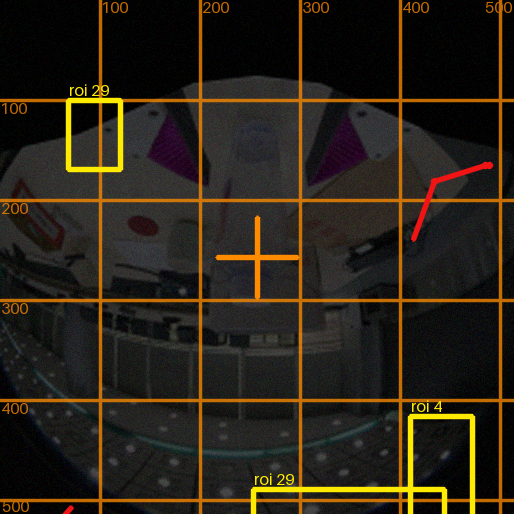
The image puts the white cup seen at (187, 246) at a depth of 411 mm.
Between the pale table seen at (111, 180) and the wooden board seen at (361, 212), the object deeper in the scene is the wooden board.
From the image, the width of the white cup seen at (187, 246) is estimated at 83 mm.
